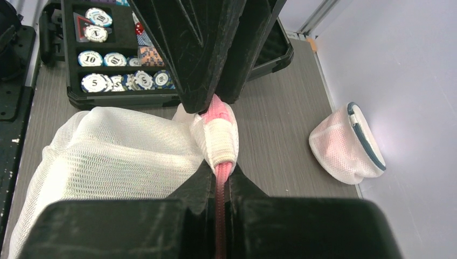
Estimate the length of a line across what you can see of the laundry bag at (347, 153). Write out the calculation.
Actual size ≈ 16.3 cm
Edges: (329, 116), (361, 180)
Apparent size = √((361 - 329)² + (180 - 116)²) = 72 px
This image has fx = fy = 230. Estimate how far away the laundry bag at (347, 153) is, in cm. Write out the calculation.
Depth = focal length × actual size / apparent size = 230 × 16.3 / 72 = 52.1 cm
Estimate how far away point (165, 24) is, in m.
0.11
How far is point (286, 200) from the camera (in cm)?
3.5
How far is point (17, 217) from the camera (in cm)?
34.2
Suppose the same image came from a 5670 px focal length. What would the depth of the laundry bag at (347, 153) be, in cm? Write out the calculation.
Depth = focal length × actual size / apparent size = 5670 × 16.3 / 72 = 1283.6 cm
